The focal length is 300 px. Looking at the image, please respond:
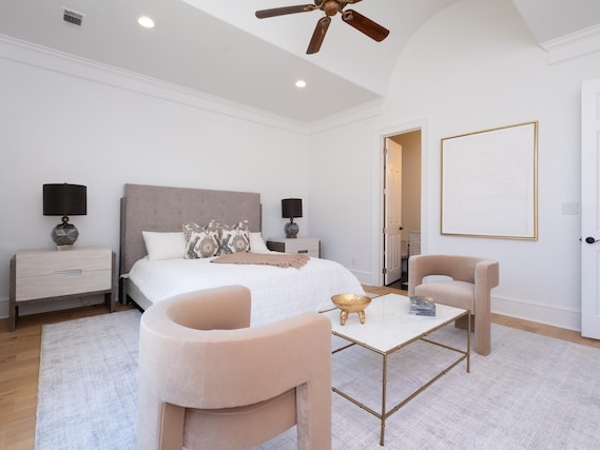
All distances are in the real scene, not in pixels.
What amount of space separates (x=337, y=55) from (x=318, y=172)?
215 cm

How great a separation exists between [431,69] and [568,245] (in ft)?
8.55

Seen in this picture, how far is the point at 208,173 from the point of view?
4.40m

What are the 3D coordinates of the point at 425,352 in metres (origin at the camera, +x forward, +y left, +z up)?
(2.31, -0.99, -1.00)

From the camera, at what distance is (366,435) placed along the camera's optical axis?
4.72 ft

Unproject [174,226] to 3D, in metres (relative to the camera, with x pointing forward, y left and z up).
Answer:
(3.93, 1.64, -0.01)

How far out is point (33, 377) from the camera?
2.00 metres

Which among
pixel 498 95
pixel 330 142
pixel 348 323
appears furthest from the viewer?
pixel 330 142

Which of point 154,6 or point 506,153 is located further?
point 506,153

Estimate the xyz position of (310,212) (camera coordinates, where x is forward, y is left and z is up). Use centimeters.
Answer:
(560, -21, 24)

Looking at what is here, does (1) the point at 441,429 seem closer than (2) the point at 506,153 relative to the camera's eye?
Yes

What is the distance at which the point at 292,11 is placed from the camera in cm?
208

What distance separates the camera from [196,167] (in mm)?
4278

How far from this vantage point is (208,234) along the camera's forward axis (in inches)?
142

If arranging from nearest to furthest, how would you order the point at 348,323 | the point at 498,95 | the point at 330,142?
the point at 348,323 < the point at 498,95 < the point at 330,142

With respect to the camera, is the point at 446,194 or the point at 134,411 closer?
the point at 134,411

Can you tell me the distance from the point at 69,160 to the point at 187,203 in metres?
1.31

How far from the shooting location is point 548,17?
2.59 meters

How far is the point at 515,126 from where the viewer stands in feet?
10.2

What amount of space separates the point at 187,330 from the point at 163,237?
2810 millimetres

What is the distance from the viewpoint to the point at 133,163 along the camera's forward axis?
12.3 feet

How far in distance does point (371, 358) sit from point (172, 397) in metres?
1.68

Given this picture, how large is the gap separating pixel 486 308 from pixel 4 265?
4.50 meters
